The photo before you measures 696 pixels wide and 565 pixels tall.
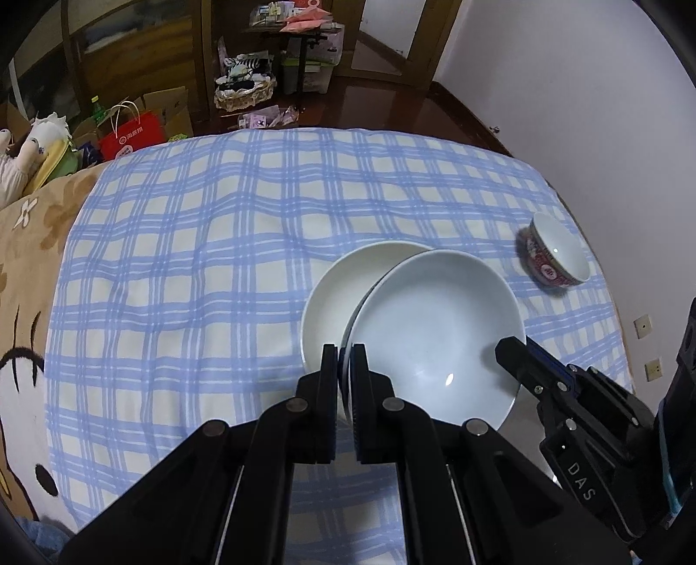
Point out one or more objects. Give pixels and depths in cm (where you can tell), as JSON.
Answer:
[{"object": "small red-patterned bowl", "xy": [557, 257]}, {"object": "smaller white bowl", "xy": [335, 296], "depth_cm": 18.1}, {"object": "blue checked sheet", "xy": [196, 261], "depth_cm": 23.5}, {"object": "large pale bowl", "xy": [435, 335], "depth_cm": 15.4}]

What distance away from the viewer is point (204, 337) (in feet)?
0.659

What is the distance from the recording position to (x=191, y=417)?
0.549 ft

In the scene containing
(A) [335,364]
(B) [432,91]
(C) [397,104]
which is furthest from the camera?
(B) [432,91]

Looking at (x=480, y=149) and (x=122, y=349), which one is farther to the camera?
(x=480, y=149)

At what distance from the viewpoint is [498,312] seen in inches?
5.53

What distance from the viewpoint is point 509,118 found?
1.110 metres

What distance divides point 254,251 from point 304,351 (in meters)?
0.125

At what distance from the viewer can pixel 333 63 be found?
1.073 meters

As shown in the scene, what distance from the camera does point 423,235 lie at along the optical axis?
0.285 metres

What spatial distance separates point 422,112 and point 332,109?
0.626 m

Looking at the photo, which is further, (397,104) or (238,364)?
(397,104)

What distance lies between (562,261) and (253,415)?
0.420 meters

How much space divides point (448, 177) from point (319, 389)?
0.354 meters

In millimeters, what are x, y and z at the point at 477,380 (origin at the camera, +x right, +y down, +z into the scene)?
(82, 60, 143)

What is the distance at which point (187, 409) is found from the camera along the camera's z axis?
0.556 feet

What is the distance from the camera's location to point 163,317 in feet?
0.679

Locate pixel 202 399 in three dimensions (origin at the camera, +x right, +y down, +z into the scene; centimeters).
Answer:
(-11.3, 9.2, 17.6)
